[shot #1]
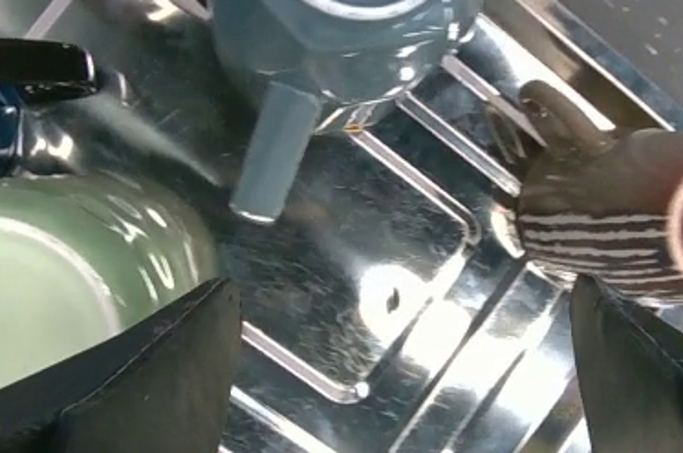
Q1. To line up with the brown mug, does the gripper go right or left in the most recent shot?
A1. Right

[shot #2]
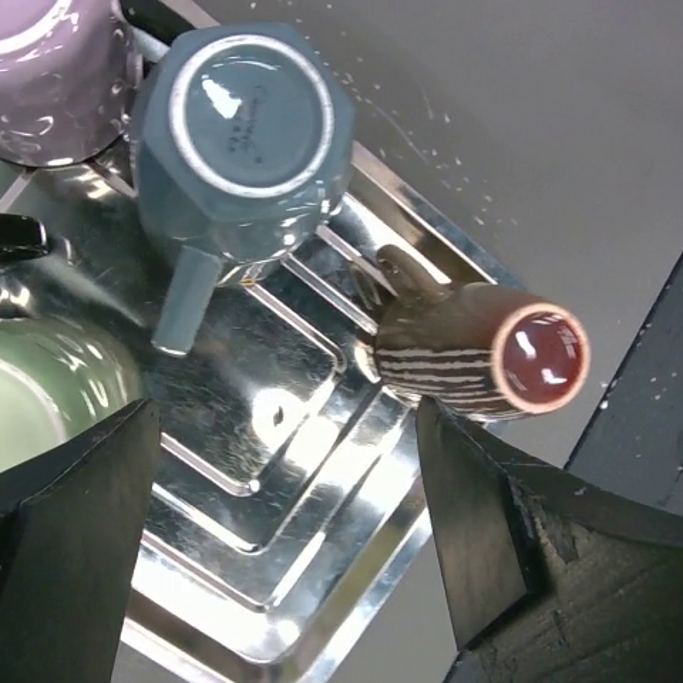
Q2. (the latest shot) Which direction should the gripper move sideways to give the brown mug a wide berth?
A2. Left

